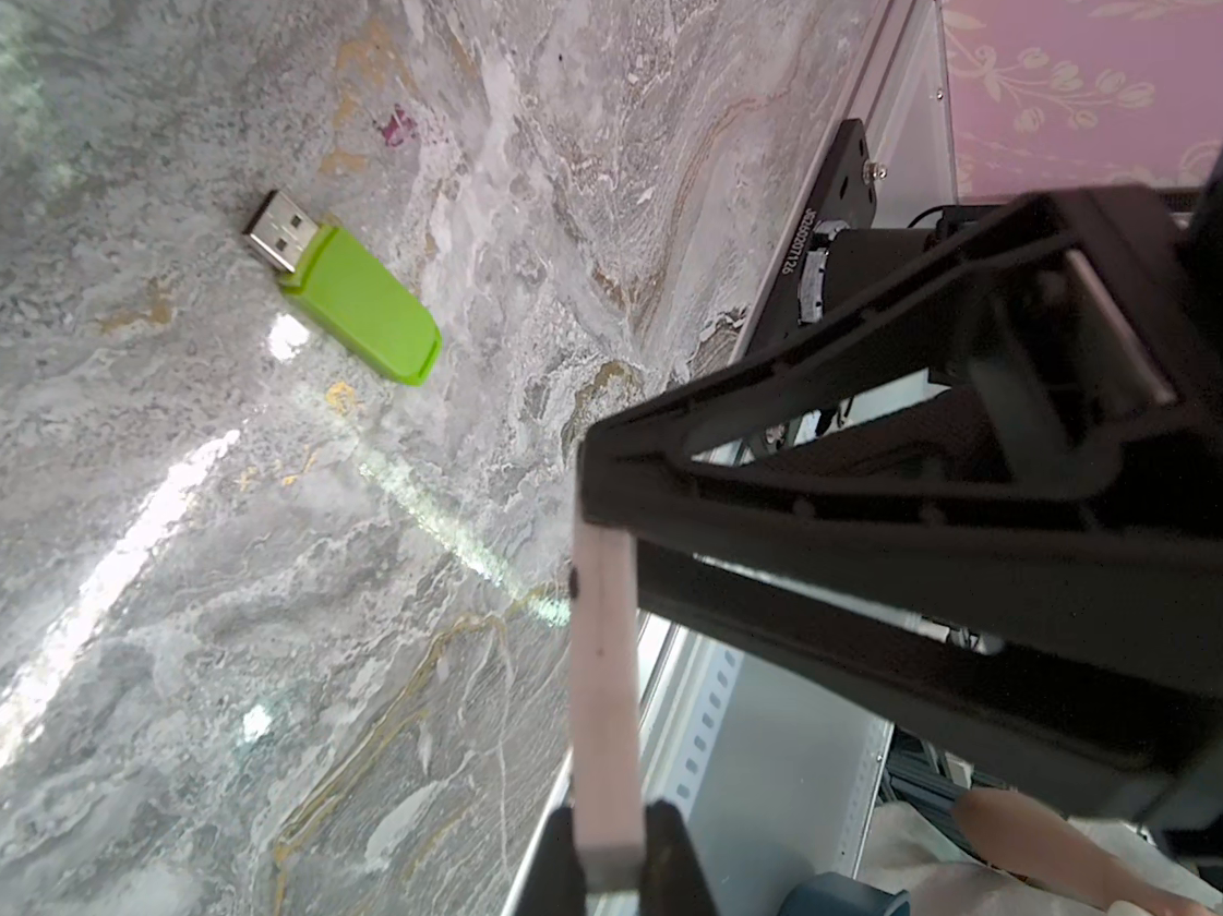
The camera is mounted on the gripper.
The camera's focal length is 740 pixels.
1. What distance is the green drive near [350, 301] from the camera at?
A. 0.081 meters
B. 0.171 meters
B.
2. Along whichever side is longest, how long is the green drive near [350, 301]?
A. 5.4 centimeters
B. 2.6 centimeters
A.
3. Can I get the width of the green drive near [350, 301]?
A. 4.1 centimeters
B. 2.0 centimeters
B.
